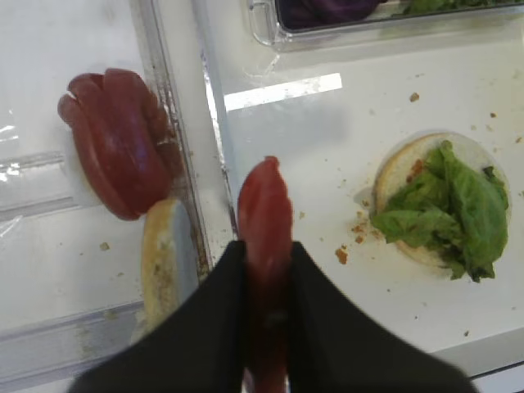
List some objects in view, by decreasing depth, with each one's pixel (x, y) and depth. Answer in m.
round bread bun: [395, 173], 0.259 m
clear plastic container: [70, 291], 0.248 m
green lettuce leaf: [453, 210], 0.241 m
clear plastic container: [267, 25], 0.218 m
round bread bun: [169, 277], 0.176 m

